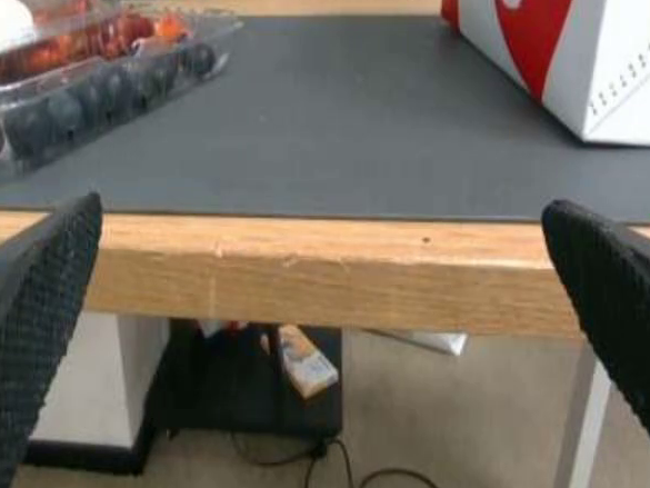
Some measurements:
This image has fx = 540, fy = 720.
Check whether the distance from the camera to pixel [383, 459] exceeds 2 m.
No
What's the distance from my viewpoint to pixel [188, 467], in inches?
47.0
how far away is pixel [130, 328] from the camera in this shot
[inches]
45.2
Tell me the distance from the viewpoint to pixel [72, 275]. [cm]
10.8
